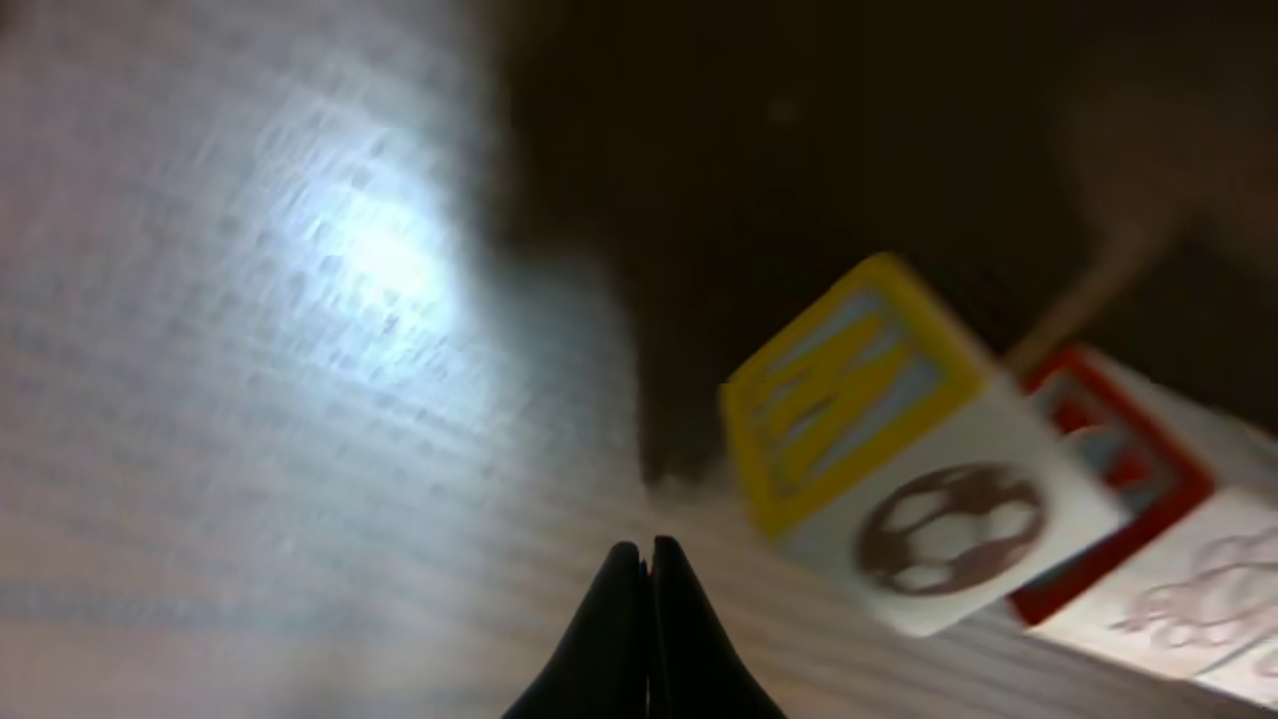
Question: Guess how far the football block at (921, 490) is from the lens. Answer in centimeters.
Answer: 6.9 cm

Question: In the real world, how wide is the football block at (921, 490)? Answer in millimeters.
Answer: 41 mm

